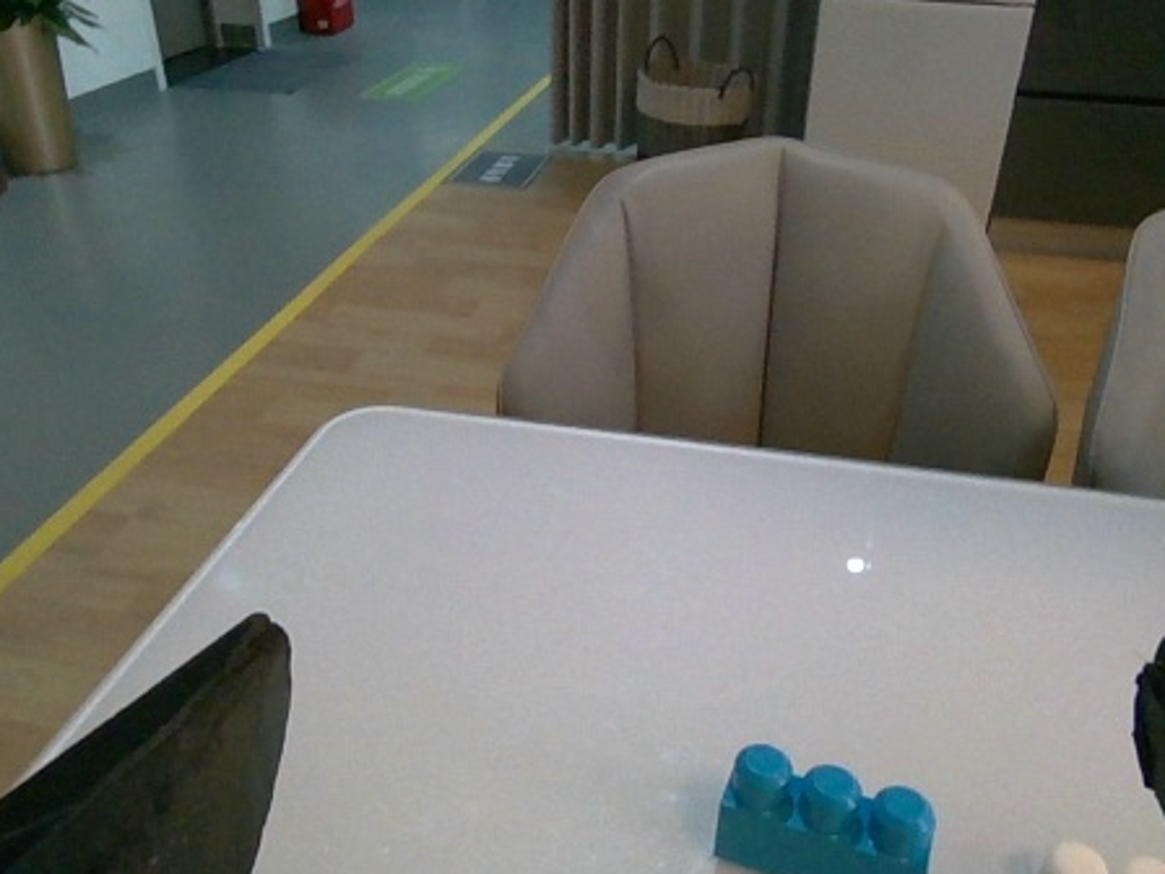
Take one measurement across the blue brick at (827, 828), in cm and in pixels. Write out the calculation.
Real size ≈ 9.1 cm
Edge pixels: (723, 793), (925, 861)
Apparent size = √((925 − 723)² + (861 − 793)²) = 213 px
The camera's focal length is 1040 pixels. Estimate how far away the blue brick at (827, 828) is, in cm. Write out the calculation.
Depth = focal length × real size / apparent size = 1040 × 9.1 / 213 = 44.4 cm
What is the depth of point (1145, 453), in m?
0.82
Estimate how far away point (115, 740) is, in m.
0.08
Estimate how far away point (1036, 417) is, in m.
0.81
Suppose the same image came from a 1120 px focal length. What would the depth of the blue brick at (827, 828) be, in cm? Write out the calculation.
Depth = focal length × real size / apparent size = 1120 × 9.1 / 213 = 47.8 cm
